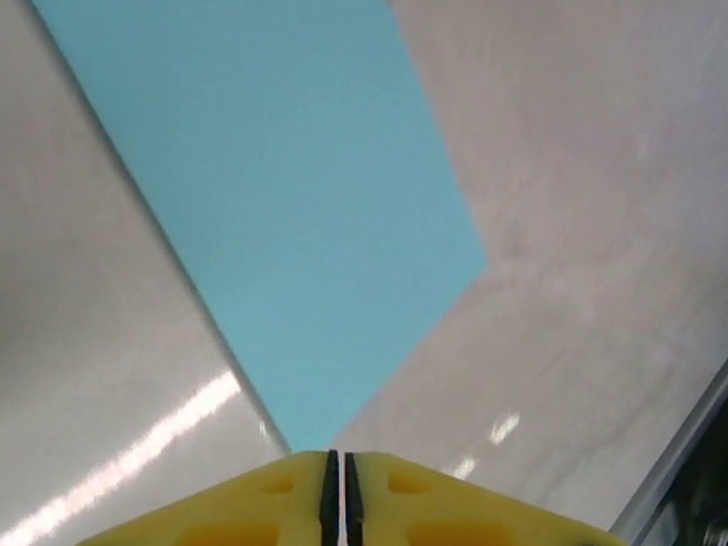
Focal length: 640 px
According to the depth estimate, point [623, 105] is 274 mm from the camera.
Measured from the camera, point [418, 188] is 192 mm away.
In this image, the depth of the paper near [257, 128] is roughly 153 mm.
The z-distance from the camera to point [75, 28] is 123 mm.
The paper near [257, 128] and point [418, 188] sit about 59 mm from each other.
